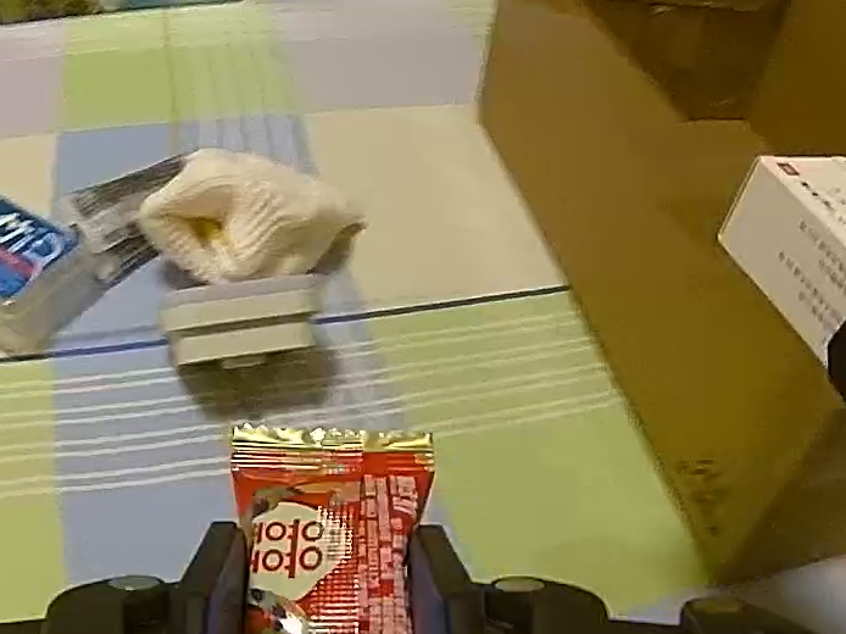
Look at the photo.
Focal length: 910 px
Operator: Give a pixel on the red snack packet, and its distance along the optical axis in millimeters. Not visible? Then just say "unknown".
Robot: (328,582), 151 mm
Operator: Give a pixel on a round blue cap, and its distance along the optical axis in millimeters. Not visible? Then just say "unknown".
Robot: unknown
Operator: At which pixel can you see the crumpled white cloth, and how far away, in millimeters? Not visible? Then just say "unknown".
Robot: (252,216), 396 mm
